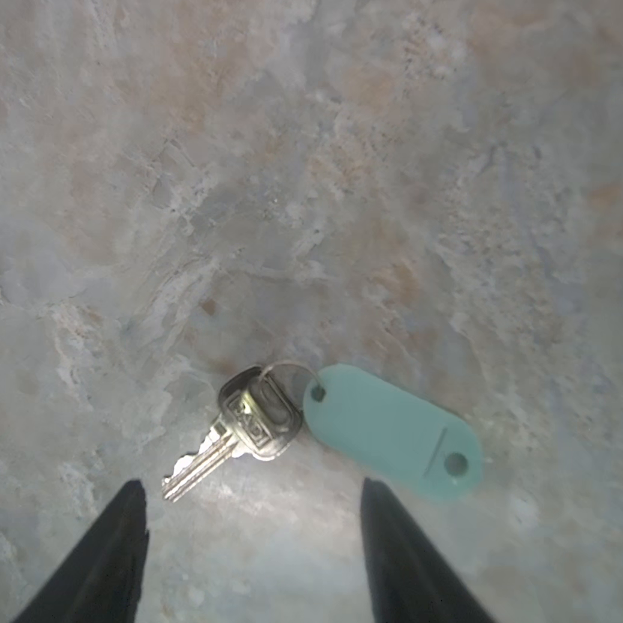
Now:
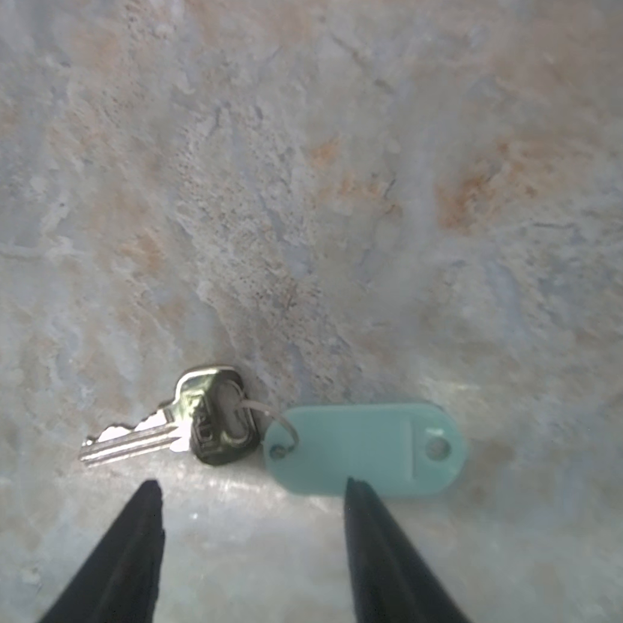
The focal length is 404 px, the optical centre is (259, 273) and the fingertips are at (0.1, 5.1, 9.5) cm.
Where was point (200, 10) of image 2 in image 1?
[483, 54]
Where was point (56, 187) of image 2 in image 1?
[312, 214]
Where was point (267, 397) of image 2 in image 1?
[518, 432]
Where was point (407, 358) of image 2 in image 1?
out of view
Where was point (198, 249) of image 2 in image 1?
[457, 281]
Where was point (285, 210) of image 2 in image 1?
[556, 248]
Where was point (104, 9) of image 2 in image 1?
[382, 50]
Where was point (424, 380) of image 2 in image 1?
out of view
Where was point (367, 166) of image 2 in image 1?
out of view
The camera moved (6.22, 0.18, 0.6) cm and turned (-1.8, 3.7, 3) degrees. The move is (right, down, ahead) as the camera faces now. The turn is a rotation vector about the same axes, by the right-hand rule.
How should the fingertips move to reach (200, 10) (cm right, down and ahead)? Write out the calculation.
Same point in image 1: (483, 54)
Lens distortion: small
Without the rotation = (483, 54) rotated by (1.8, -3.7, -3) degrees = (442, 34)
Disparity in x = 442 − 200 = 242 px
Pixels from centre = 442 − 259 = 183 px
Depth = (focal length × move right − pixels from centre × move ahead) / disparity = (404 × 6.22 − 183 × 0.6) / 242 = (2512.88 − 109.8) / 242 = 2403.08 / 242 = 9.9 cm
Right of the camera ≈ -1.4 cm
Down from the camera ≈ -6.0 cm
From the fingertips = (right, down, depth) − fingertips = (-1.4, -6.0, 9.9) − (0.1, 5.1, 9.5) = (-1.5, -11.1, 0.4) cm
If I closed now, would that point be between the fingertips? no
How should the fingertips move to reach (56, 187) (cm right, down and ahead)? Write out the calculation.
Same point in image 1: (312, 214)
Lens distortion: small
Without the rotation = (312, 214) rotated by (1.8, -3.7, -3) degrees = (282, 199)
Disparity in x = 282 − 56 = 226 px
Pixels from centre = 282 − 259 = 23 px
Depth = (focal length × move right − pixels from centre × move ahead) / disparity = (404 × 6.22 − 23 × 0.6) / 226 = (2512.88 − 13.8) / 226 = 2499.08 / 226 = 11.1 cm
Right of the camera ≈ -5.6 cm
Down from the camera ≈ -2.2 cm
From the fingertips = (right, down, depth) − fingertips = (-5.6, -2.2, 11.1) − (0.1, 5.1, 9.5) = (-5.7, -7.3, 1.6) cm
If I closed now, would that point be between the fingertips? no
